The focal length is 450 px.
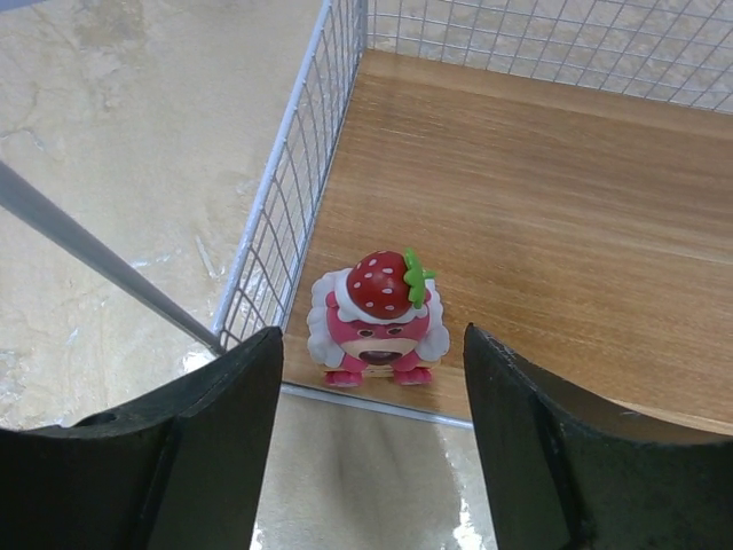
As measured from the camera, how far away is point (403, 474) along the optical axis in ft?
0.632

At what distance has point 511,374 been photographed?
0.100 m

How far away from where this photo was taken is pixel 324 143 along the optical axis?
0.213m

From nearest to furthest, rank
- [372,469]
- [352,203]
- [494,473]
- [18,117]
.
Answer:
1. [494,473]
2. [372,469]
3. [352,203]
4. [18,117]

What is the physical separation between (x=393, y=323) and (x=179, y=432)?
0.277 ft

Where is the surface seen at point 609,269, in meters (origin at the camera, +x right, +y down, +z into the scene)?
(0.113, -0.006, 0.215)

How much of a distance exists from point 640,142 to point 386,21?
15.3 centimetres

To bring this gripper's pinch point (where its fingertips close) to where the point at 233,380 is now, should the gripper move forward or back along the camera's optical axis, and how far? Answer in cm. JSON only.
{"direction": "back", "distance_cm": 5.2}

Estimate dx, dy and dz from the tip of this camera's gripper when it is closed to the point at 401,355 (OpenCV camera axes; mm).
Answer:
(11, 9, 14)

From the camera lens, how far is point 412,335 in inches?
6.12

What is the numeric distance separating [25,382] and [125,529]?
0.617 feet

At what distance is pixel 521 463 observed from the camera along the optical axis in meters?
0.090

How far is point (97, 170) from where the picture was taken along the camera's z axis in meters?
0.239

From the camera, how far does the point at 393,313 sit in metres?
0.138

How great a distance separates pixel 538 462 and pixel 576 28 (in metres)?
0.229

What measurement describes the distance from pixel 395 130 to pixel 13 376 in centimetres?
21.8

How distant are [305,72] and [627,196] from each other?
17.2 centimetres

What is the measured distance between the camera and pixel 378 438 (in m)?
0.197

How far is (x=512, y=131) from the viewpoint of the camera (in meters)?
0.242

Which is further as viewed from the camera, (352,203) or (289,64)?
(289,64)

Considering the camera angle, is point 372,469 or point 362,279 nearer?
point 362,279

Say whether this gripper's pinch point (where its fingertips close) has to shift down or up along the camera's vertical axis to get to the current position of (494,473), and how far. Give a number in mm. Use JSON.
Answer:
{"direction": "down", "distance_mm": 30}

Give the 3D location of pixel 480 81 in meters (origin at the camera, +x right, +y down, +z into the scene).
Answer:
(0.059, -0.113, 0.253)

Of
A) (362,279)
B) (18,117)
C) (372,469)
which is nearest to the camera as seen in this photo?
(362,279)

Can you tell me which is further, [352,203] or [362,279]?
[352,203]

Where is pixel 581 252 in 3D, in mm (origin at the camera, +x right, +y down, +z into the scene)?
(100, -14, 218)

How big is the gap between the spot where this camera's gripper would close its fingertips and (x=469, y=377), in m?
0.034
